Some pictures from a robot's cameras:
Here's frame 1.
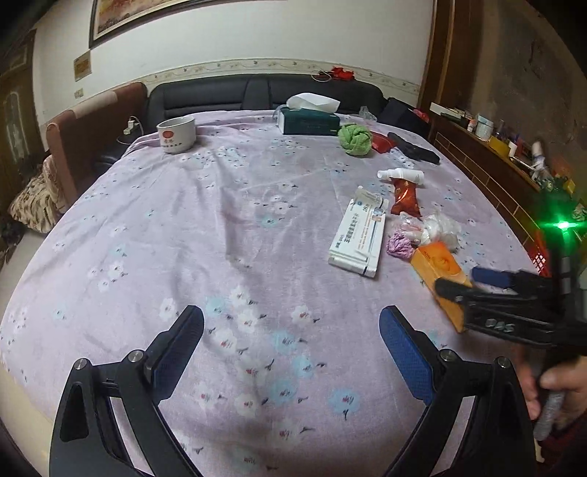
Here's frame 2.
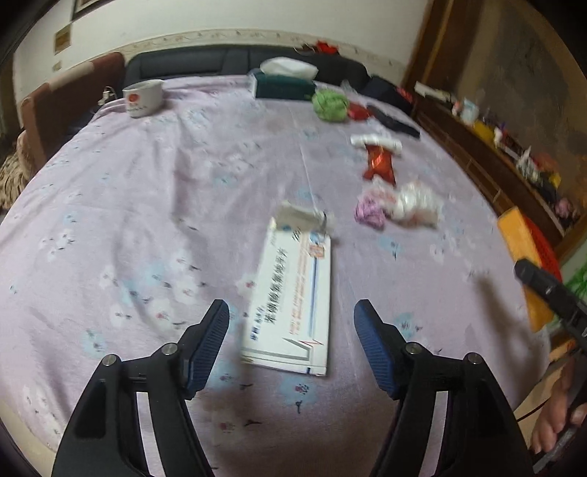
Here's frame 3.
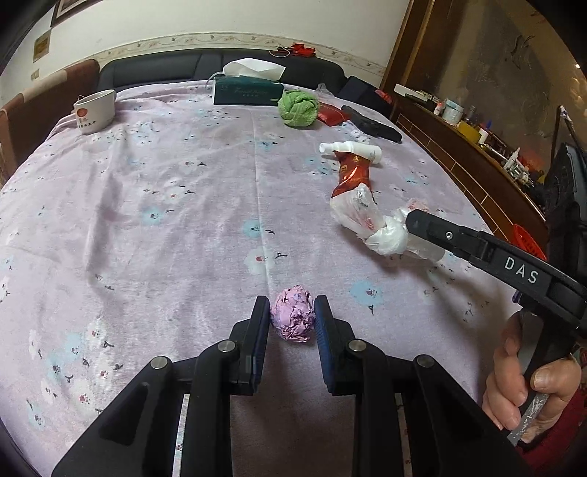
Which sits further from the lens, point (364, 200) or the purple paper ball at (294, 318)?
point (364, 200)

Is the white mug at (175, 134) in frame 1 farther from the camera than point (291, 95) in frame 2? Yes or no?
no

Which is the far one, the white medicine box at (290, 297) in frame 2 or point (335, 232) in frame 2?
point (335, 232) in frame 2

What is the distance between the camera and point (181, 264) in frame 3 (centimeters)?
14.3 cm

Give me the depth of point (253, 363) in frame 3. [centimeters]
7.1 cm

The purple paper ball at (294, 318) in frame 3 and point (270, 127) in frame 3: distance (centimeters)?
32.4 cm

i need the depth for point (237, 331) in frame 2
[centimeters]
13.6 cm

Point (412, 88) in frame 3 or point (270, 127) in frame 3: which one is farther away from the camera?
point (412, 88) in frame 3

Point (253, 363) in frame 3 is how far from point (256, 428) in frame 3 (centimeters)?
5.8 cm

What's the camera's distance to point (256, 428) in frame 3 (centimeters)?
8.9 cm

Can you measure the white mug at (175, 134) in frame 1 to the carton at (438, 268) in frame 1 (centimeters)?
49.6 cm

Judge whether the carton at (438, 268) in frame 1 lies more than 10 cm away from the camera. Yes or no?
yes

